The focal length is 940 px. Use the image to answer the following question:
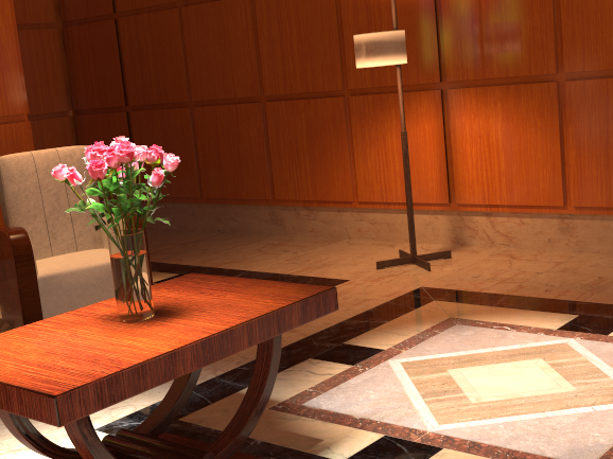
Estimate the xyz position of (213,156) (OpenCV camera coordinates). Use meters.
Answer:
(-0.75, -0.59, 7.59)

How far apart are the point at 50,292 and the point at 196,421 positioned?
1.66m

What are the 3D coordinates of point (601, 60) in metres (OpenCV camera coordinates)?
(1.69, -0.97, 5.41)

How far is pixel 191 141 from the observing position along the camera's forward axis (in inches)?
304

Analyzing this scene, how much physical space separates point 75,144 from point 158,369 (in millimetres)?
6444

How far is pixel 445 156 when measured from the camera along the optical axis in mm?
6234

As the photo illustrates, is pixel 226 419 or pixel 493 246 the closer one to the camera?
pixel 226 419

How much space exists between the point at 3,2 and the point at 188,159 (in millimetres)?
2451

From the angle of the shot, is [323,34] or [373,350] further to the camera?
[323,34]

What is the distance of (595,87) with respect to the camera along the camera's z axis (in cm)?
546

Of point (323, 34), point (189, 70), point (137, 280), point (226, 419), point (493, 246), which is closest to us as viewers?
point (137, 280)

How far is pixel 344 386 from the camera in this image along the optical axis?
3.81 metres

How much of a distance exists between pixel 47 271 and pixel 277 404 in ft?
5.95

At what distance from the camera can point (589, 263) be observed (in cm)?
547

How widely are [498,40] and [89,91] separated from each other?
4120mm

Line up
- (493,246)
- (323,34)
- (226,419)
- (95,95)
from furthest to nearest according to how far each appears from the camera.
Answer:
(95,95), (323,34), (493,246), (226,419)

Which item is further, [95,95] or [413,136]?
[95,95]

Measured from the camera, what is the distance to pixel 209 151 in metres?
7.60

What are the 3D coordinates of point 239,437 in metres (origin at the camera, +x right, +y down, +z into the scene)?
(-0.22, 0.68, 3.10)

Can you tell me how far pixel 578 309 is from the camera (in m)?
4.58

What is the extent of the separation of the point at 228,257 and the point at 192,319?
146 inches

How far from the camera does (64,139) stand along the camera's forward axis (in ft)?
28.2

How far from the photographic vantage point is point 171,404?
3.37 meters
